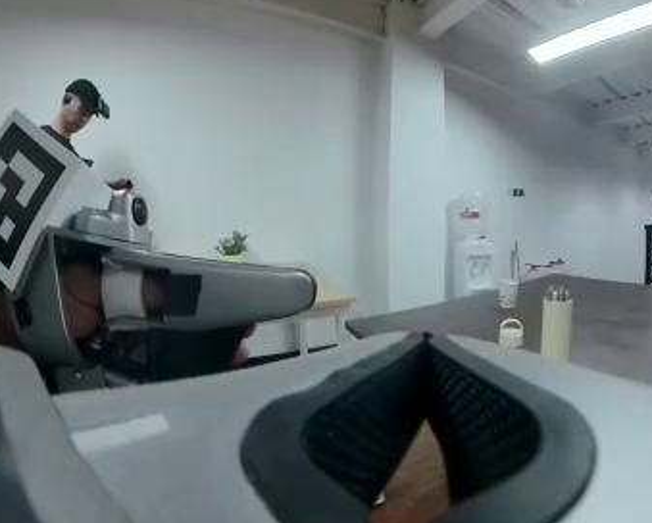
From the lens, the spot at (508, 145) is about 2.47 meters away.
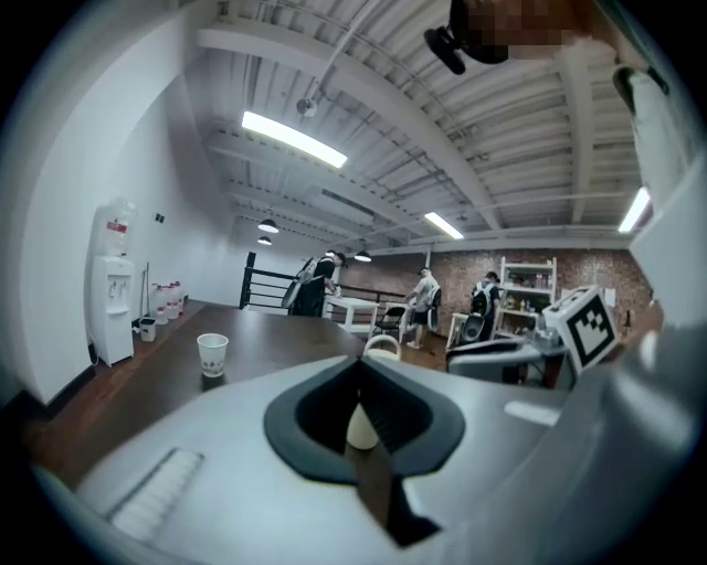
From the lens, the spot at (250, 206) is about 4.49 meters away.
